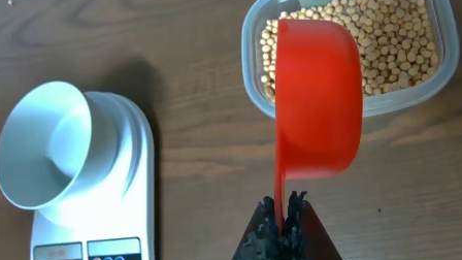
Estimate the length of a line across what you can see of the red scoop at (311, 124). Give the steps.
Actual size ≈ 2.5 cm
Edges: (275, 124), (361, 124)
Size in the image = 361 - 275 = 86 px
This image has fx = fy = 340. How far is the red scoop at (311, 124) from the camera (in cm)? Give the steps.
Distance from the camera = focal length * actual size / size in the image = 340 * 2.5 / 86 = 9.9 cm
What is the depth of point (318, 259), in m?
0.064
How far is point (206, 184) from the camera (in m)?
0.337
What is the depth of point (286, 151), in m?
0.094
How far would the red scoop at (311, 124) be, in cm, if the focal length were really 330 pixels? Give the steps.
Distance from the camera = focal length * actual size / size in the image = 330 * 2.5 / 86 = 9.6 cm
